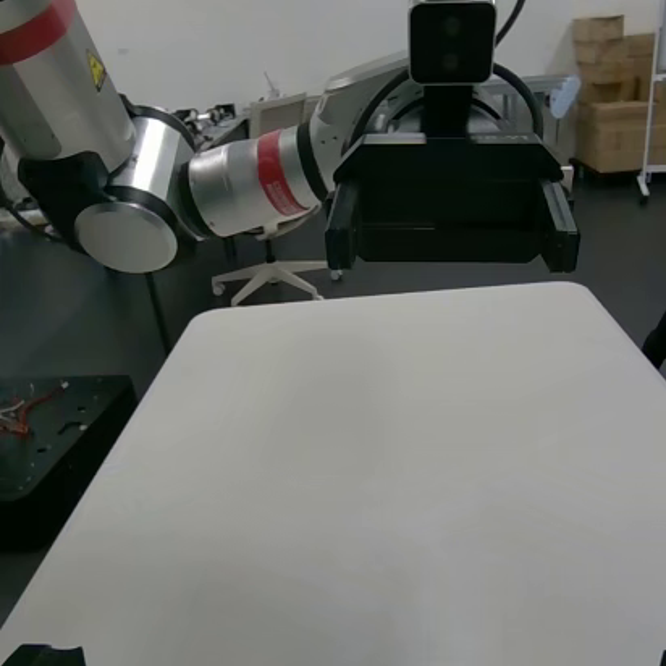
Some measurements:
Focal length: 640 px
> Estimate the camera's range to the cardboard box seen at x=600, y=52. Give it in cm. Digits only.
479.8
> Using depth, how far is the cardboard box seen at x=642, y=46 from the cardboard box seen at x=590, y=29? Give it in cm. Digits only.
40.3
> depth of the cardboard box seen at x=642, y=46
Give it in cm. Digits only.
470.9
